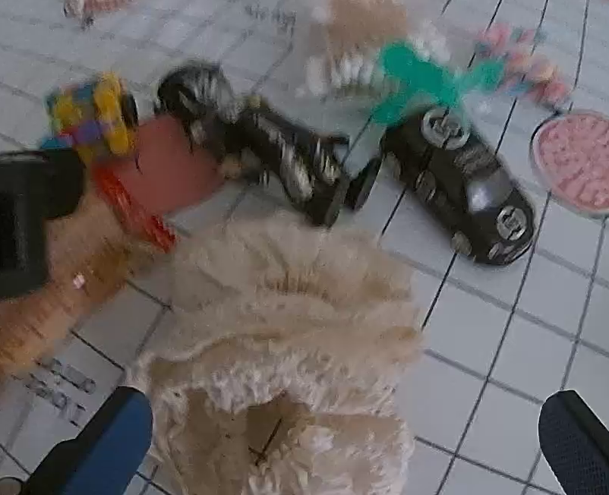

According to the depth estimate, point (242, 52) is 0.246m from the camera.
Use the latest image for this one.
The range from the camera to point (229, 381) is 0.116m.
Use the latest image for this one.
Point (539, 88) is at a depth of 0.213m.
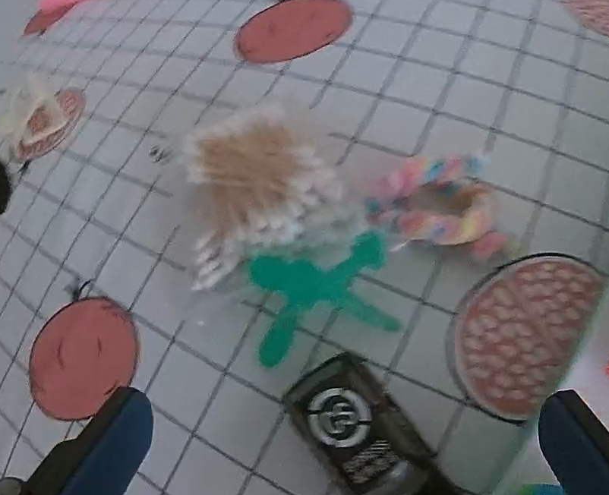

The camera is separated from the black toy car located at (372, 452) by 0.137m.
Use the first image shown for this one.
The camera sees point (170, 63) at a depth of 0.246m.
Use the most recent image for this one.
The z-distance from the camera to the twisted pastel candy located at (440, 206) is 0.190m.
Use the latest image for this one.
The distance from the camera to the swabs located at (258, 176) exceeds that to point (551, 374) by 0.037m.
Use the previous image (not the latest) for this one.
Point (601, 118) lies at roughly 0.203m from the camera.
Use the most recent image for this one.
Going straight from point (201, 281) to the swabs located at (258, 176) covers 0.052m.
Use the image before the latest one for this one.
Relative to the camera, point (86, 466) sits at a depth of 0.073m.
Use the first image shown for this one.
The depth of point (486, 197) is 0.160m.
